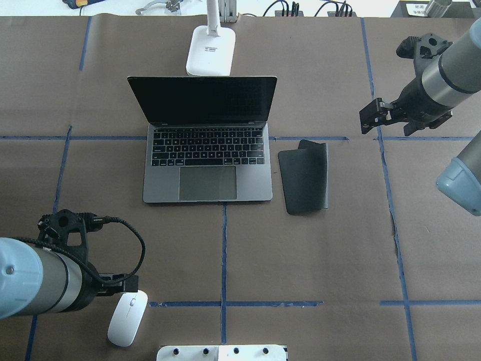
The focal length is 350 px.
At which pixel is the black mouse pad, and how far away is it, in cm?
(304, 168), 86.2 cm
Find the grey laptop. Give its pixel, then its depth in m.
(207, 140), 0.890 m
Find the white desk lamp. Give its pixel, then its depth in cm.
(210, 52), 96.6 cm
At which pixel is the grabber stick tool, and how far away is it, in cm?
(173, 5), 116.9 cm
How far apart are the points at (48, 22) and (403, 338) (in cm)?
123.6
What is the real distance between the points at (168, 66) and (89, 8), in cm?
44.9
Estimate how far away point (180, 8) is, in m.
1.171
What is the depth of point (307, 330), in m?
0.739
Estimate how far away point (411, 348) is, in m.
0.730
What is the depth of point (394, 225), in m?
0.820
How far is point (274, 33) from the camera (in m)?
1.023
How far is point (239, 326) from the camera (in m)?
0.740
